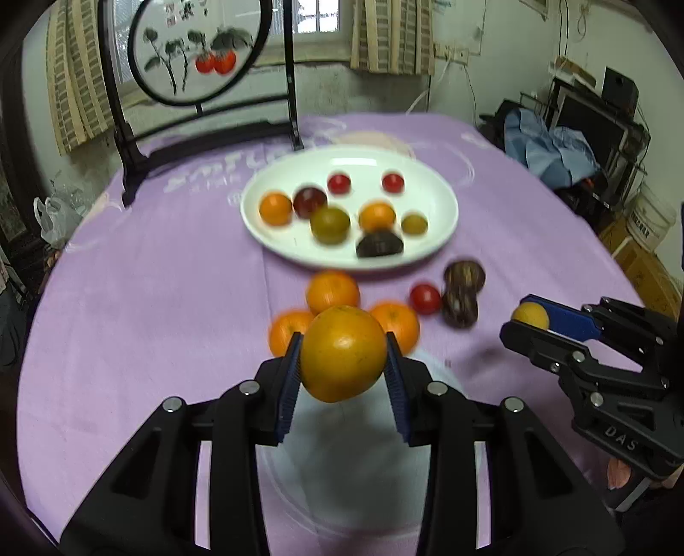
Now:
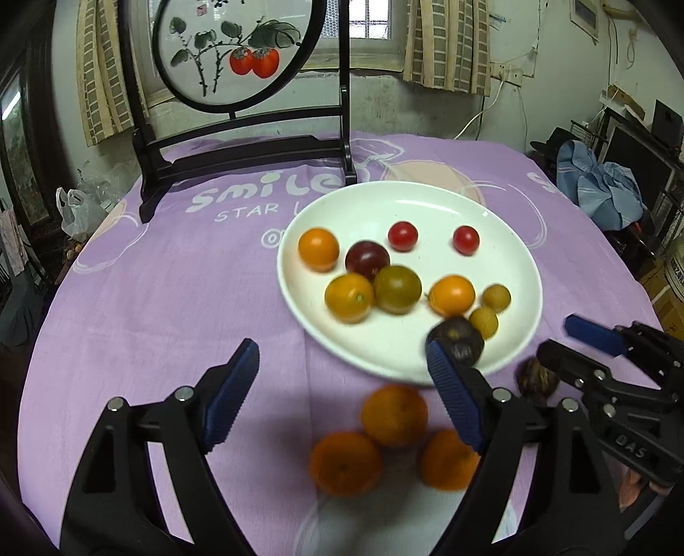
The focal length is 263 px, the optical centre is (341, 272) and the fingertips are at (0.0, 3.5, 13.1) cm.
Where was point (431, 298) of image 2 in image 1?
[360, 221]
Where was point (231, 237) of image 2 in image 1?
[203, 203]
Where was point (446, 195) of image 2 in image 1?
[376, 151]
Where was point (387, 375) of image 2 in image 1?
[323, 264]
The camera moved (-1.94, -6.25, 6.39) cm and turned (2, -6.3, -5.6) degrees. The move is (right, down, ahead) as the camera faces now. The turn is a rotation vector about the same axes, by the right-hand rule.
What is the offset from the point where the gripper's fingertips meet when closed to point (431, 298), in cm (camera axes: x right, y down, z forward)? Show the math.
Same point in image 1: (360, 221)
Lens distortion: small
With the camera's turn undone = (360, 221) rotated by (-2, 6.3, 5.6) degrees = (394, 233)
Disparity in y = 233 - 298 = -65 px
Pixels from centre = 233 - 272 = -39 px
Depth = (focal length * move down - pixels from centre * move ahead) / disparity = (263 * (-6.25) - (-39) * 6.39) / (-65) = (-1643.75 - (-249.21)) / (-65) = -1394.54 / (-65) = 21.5 cm
Right of the camera: about 7.7 cm
Down from the camera: about 2.3 cm
From the fingertips = (right, down, depth) - fingertips = (7.7, 2.3, 21.5) - (0.0, 3.5, 13.1) = (7.7, -1.2, 8.4) cm
Between the fingers? no
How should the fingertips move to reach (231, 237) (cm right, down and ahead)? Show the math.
Same point in image 1: (203, 203)
Lens distortion: too large to triangulate
Depth by eye: about 28.6 cm
Right of the camera: about -12.9 cm
Down from the camera: about -4.0 cm
From the fingertips = (right, down, depth) - fingertips = (-12.9, -4.0, 28.6) - (0.0, 3.5, 13.1) = (-12.9, -7.5, 15.5) cm
Between the fingers? no
